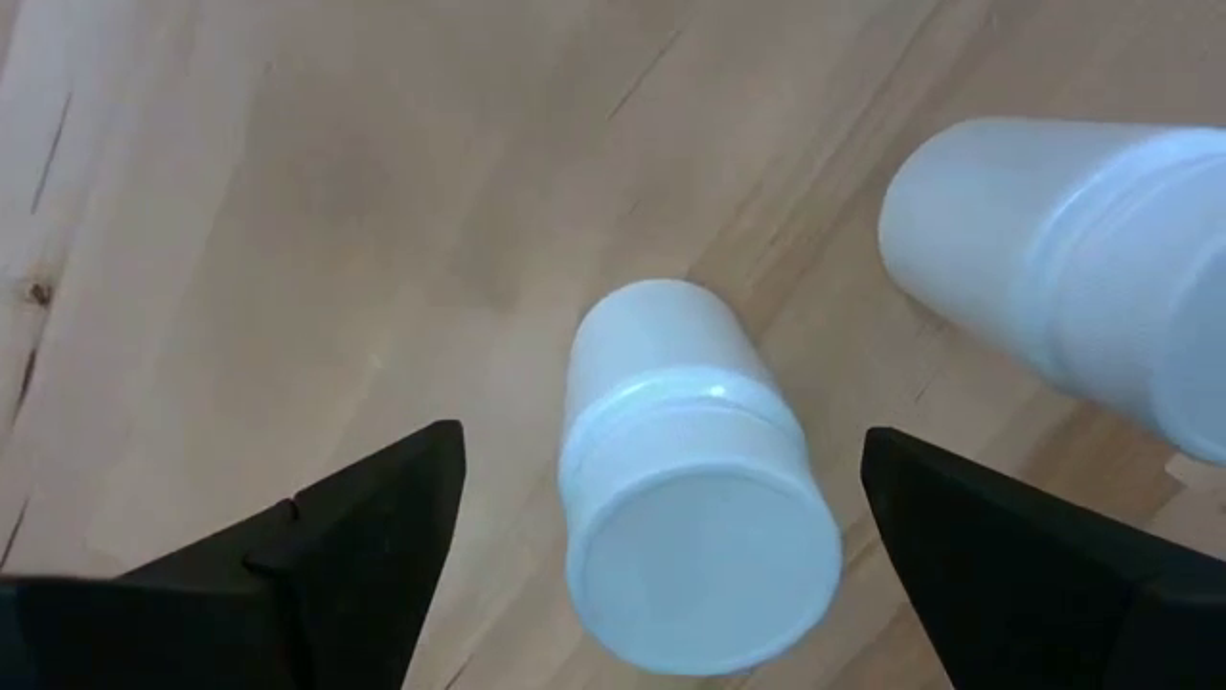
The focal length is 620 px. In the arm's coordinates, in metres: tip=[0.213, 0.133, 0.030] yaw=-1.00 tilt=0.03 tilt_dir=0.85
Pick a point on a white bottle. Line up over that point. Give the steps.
White bottle: pixel (703, 554)
Going straight down, the gripper lands at: (674, 458)
Offset right in the image: about 0.000 m
Offset up in the image: about 0.006 m, ignoring height (the point only appears below the landing spot because of the viewpoint)
Image right, in the arm's axes = (cos(yaw), sin(yaw)) = (cos(-1.00), sin(-1.00)) = (0.540, -0.841)
Image up, in the arm's axes = (-sin(yaw), cos(yaw)) = (0.841, 0.540)
Move = offset right * image right + offset up * image up = 0.000 * (0.540, -0.841) + 0.006 * (0.841, 0.540) = (0.005, 0.003) m
Target = tip + move = (0.213, 0.133) + (0.005, 0.003) = (0.218, 0.136) m
Length of the move = sqrt(0.005^2 + 0.003^2) = 0.006 m
Lined up to begin with (within 0.02 m)? 0.006 < 0.02, so yes
